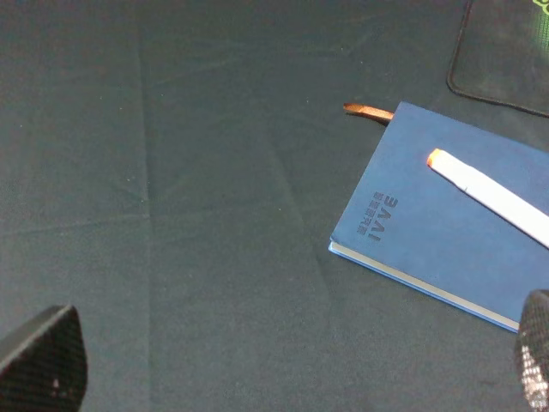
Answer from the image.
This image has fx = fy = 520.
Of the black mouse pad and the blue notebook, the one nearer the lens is the blue notebook.
